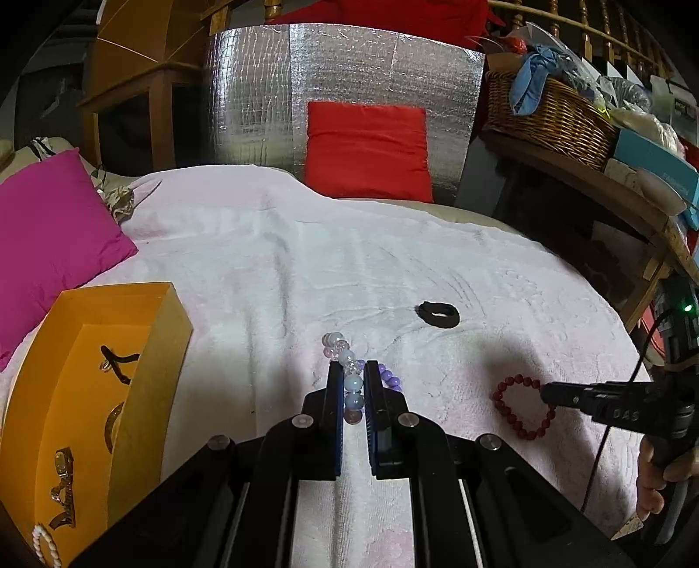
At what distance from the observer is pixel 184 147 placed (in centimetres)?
70.4

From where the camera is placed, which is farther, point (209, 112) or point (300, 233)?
point (209, 112)

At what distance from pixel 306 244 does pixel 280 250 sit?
0.043 meters

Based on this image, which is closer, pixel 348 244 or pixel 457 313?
pixel 457 313

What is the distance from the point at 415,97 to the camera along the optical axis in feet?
2.405

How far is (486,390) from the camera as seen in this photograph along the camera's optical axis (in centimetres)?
22.5

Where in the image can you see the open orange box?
(94,385)

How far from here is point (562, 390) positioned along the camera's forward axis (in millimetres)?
163

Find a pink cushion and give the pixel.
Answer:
[48,244]

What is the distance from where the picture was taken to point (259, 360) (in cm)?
24.0

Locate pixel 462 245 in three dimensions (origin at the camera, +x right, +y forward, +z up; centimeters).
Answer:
(20.9, 45.8, 10.1)

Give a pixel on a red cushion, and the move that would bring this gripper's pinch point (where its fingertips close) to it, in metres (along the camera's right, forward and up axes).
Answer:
[368, 151], offset (0.057, 0.599, 0.489)

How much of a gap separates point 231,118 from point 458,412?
1078 mm

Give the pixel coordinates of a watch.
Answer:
(61, 464)

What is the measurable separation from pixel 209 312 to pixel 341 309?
0.508 feet

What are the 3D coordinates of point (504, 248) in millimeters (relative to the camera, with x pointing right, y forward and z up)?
(316, 474, 105)

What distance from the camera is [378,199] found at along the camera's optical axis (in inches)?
28.70

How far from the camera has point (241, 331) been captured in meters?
0.266

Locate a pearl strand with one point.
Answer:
(42, 541)

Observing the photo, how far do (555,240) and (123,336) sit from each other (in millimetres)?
1211

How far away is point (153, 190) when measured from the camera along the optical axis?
1.524ft

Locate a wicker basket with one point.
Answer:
[546, 117]

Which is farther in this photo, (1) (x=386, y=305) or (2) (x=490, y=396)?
(1) (x=386, y=305)
